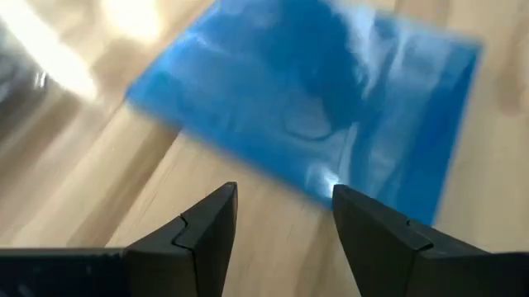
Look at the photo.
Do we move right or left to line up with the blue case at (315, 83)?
right
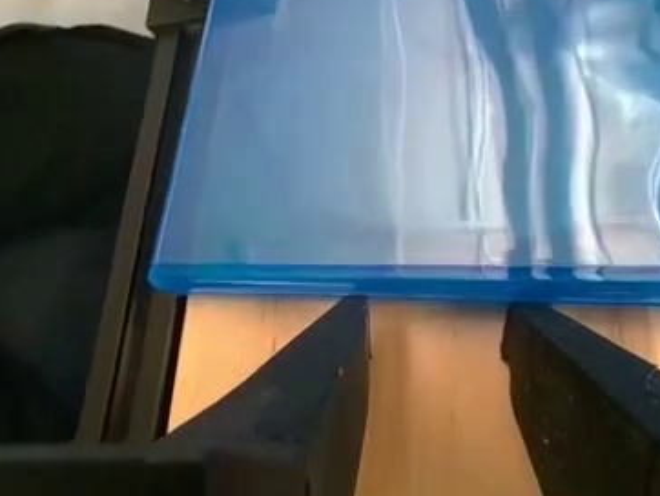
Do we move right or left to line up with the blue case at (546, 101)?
right
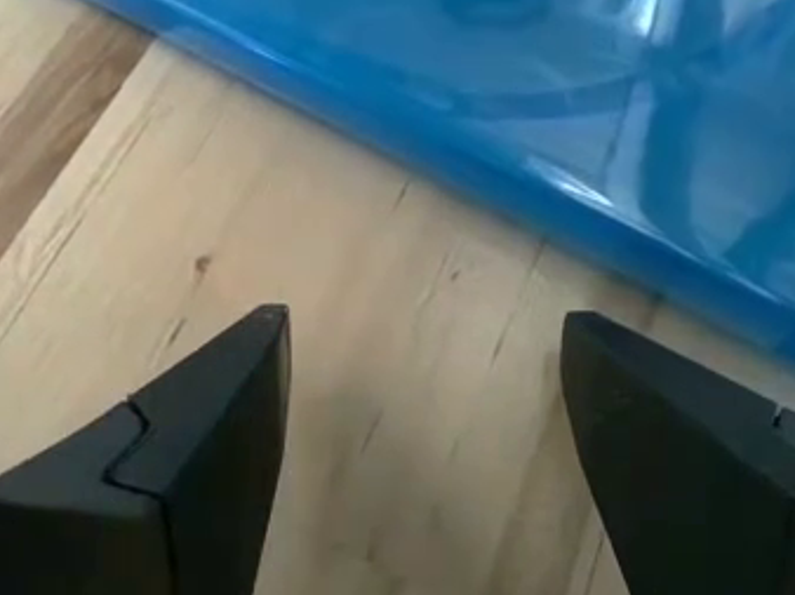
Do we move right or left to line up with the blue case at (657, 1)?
right
